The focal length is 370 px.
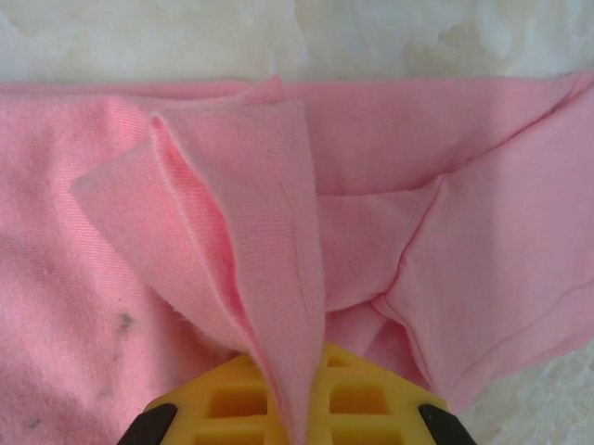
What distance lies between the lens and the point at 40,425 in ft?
0.287

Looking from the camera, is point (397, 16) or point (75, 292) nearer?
point (75, 292)

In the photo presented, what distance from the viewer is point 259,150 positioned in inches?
2.57

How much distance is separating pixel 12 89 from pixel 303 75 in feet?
0.260

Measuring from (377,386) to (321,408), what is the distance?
0.52 inches

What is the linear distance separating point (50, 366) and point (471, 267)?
0.141 meters

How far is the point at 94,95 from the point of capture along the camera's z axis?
0.087m

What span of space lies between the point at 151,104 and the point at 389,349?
0.111m

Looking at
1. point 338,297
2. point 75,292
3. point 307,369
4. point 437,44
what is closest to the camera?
point 307,369

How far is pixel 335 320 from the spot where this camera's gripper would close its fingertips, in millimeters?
31

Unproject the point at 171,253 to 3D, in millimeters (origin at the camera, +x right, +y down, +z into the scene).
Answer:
(-24, 5, 69)

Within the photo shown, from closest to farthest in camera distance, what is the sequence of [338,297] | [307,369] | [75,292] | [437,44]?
[307,369] → [75,292] → [338,297] → [437,44]

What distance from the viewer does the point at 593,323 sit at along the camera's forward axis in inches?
7.38

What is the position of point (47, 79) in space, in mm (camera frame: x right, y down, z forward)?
(-62, -37, 90)

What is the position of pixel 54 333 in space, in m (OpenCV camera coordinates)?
(-0.059, 0.026, 0.087)

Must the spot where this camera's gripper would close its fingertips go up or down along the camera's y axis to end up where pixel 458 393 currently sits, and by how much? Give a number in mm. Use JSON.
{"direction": "down", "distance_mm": 32}

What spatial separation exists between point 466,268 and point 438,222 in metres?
0.024

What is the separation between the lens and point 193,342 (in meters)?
0.098

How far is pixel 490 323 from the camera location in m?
0.150

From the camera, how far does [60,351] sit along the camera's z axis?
88mm

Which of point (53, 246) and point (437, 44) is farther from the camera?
point (437, 44)

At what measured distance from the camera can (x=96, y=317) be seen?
9.1 cm

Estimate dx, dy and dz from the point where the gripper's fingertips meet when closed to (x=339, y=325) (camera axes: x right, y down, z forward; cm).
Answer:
(1.3, -0.2, 2.9)

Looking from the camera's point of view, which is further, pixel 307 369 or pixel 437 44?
pixel 437 44

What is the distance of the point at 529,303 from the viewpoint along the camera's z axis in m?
0.162

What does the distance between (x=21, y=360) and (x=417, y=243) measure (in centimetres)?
11.8

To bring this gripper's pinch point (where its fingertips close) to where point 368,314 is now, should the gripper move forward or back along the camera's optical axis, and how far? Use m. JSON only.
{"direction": "forward", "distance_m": 0.032}
